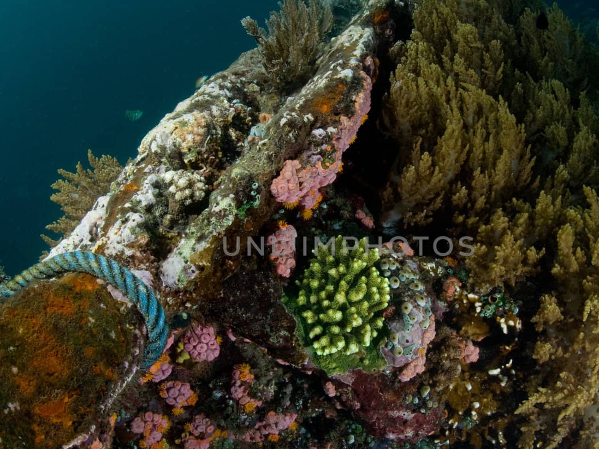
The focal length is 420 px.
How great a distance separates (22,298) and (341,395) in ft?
8.01

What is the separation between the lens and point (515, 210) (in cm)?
371

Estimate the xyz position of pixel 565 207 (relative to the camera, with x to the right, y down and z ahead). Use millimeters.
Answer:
(2577, -172, 3782)

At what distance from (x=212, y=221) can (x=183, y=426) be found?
83.2 inches

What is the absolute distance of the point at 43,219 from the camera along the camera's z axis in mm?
29917

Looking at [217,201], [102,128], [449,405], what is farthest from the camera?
[102,128]

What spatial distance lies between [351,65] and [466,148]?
1.27m

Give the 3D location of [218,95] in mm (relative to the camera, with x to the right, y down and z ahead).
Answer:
(-857, -1404, 4756)

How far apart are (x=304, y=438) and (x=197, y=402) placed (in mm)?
1074

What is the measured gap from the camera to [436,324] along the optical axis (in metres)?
3.54

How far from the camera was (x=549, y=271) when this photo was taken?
361 cm

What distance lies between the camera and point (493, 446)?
3.85m

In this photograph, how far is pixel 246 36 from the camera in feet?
135

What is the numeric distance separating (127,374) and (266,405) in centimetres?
169

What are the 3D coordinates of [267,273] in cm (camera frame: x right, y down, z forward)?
(-24, 39, 330)

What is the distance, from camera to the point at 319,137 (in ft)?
10.6

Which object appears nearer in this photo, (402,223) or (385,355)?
(385,355)

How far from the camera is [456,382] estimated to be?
3.66 m

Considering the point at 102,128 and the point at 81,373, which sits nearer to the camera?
the point at 81,373

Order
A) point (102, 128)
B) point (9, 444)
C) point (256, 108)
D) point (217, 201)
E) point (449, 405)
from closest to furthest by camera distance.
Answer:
point (9, 444), point (217, 201), point (449, 405), point (256, 108), point (102, 128)

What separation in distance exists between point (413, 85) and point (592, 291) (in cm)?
244

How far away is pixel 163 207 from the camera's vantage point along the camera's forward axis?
3398 millimetres
